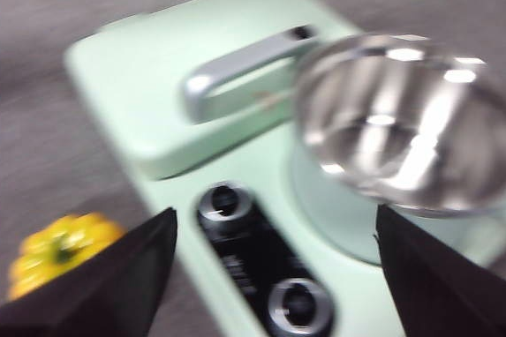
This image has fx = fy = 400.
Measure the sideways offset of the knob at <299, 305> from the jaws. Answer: right by 0.014 m
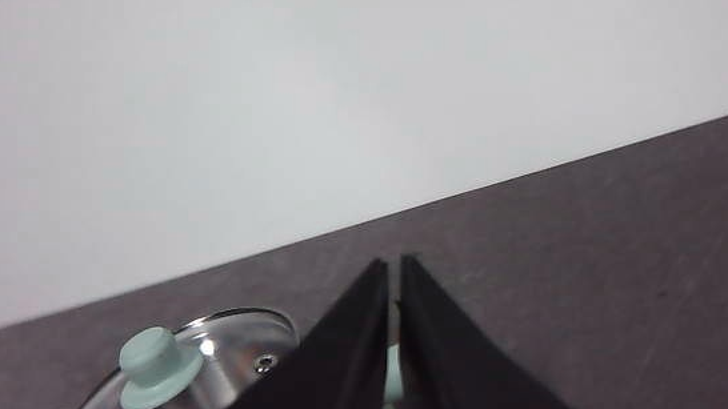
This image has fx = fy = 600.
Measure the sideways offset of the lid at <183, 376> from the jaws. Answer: left by 0.116 m
